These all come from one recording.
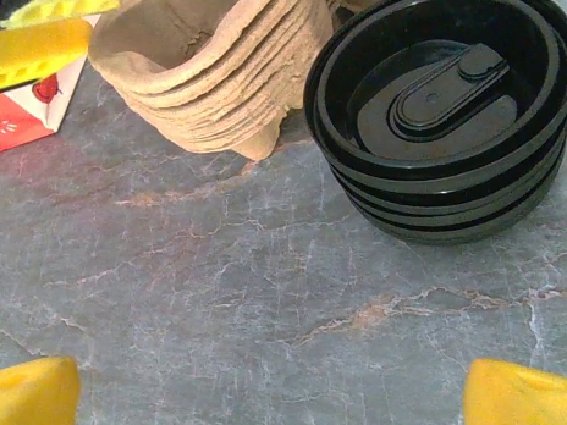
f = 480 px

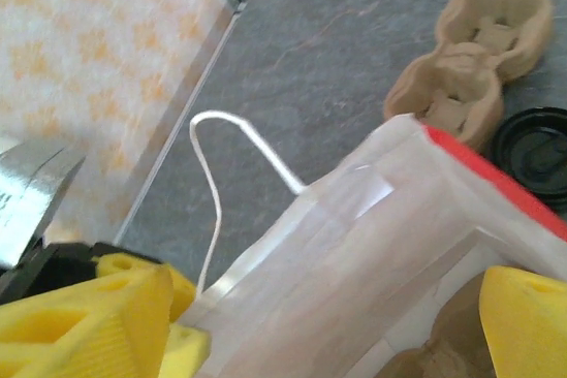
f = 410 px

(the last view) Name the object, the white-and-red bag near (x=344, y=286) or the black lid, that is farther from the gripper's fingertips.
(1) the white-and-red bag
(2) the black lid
2
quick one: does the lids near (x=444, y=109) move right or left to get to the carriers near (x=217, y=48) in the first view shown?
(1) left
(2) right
1
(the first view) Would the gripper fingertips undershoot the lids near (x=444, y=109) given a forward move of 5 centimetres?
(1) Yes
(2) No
1
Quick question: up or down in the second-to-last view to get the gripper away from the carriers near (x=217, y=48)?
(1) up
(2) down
2
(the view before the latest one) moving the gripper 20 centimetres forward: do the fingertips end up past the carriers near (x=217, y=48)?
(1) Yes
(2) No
1
